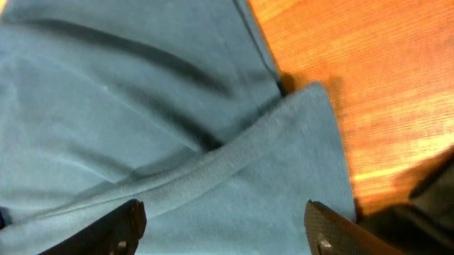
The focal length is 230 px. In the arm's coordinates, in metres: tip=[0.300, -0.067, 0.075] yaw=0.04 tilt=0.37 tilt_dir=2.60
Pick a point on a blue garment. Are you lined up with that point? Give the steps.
Blue garment: pixel (147, 116)
Going straight down, the gripper lands at: (260, 149)
Error right in the picture ≈ -0.101 m
Error up in the picture ≈ 0.018 m
Picture right, in the arm's axes = (cos(yaw), sin(yaw)) = (cos(0.04), sin(0.04)) = (0.999, 0.040)
Picture up, in the arm's axes = (-sin(yaw), cos(yaw)) = (-0.040, 0.999)
Move = error right * picture right + error up * picture up = -0.101 * (0.999, 0.040) + 0.018 * (-0.040, 0.999) = (-0.102, 0.014) m
Goal = tip + move = (0.300, -0.067) + (-0.102, 0.014) = (0.198, -0.053) m
Length of the move = sqrt((-0.102)^2 + 0.014^2) = 0.103 m
Lined up (within 0.02 m)? 0.103 >= 0.02, so no
